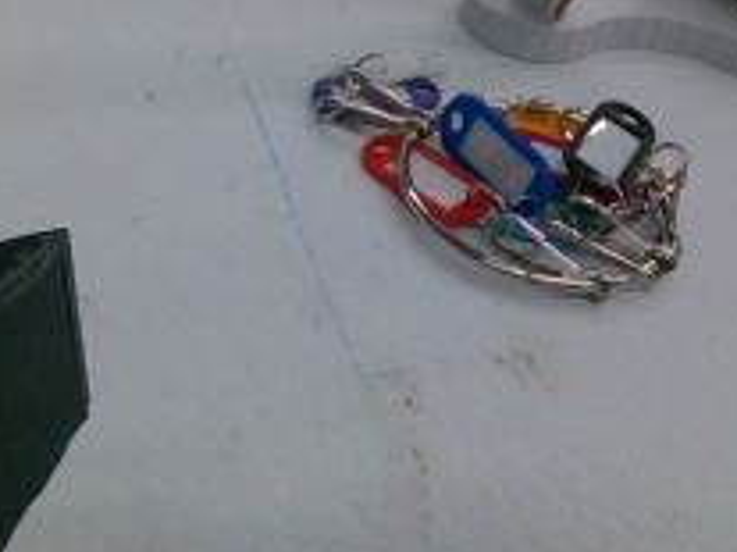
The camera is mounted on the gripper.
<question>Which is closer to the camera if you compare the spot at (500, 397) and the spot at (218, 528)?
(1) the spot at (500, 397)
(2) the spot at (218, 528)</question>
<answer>(2)</answer>
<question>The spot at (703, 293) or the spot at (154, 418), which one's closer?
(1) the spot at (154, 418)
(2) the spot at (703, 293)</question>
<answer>(1)</answer>
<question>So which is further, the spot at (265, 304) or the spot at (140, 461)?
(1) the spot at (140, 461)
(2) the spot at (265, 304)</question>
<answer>(2)</answer>
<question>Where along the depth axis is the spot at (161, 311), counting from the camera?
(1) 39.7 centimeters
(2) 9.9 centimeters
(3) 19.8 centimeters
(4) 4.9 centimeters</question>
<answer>(3)</answer>
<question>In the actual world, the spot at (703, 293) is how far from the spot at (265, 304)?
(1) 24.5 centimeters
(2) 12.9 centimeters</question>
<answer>(2)</answer>
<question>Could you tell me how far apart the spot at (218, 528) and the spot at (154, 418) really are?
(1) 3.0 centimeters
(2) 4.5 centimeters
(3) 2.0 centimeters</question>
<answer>(1)</answer>
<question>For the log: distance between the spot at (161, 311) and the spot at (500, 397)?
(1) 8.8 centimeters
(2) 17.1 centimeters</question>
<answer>(1)</answer>
